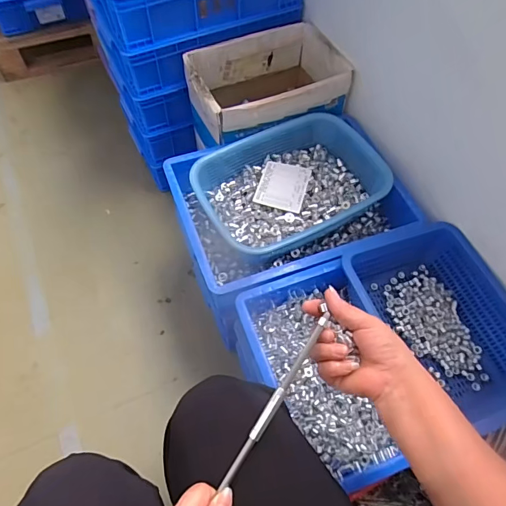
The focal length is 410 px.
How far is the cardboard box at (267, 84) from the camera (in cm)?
87.8
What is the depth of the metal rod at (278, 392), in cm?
42.2
